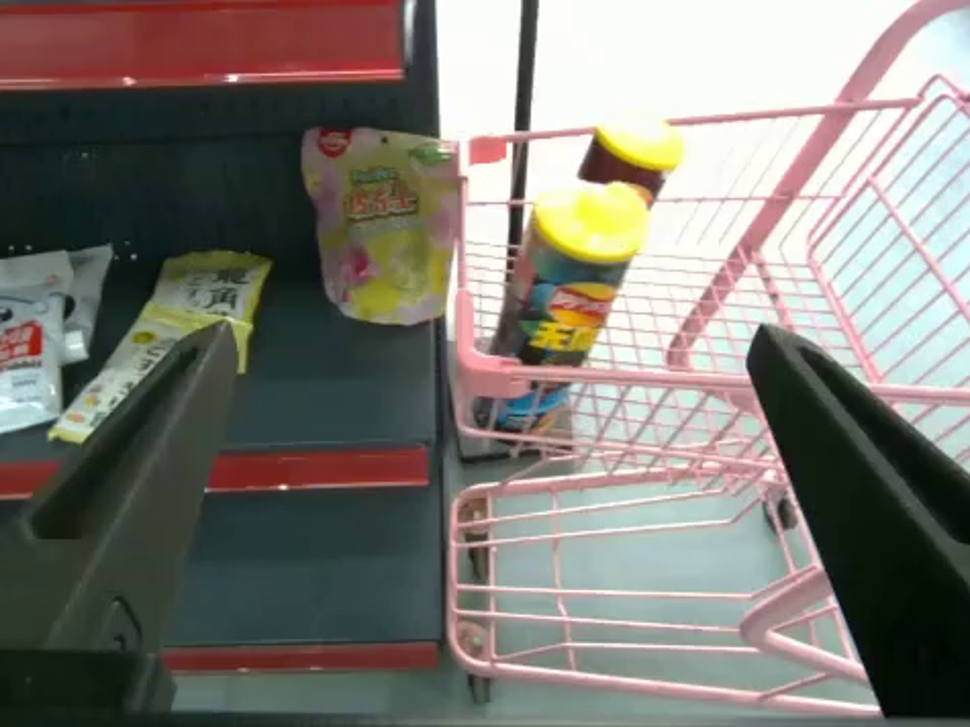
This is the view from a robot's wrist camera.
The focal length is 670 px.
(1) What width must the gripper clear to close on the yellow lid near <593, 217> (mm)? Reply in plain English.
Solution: The width across the yellow lid near <593, 217> works out to 64 mm.
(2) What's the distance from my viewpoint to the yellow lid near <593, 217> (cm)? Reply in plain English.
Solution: From the viewpoint of this photo, the yellow lid near <593, 217> is 38.6 cm away.
